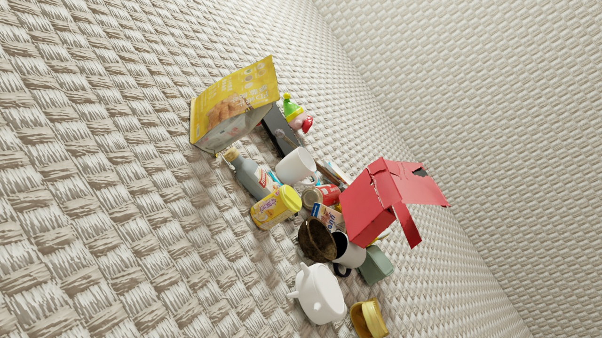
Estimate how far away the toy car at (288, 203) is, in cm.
109.4
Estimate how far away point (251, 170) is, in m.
0.995
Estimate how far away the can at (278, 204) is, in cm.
96.7
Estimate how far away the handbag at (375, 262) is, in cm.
129.4
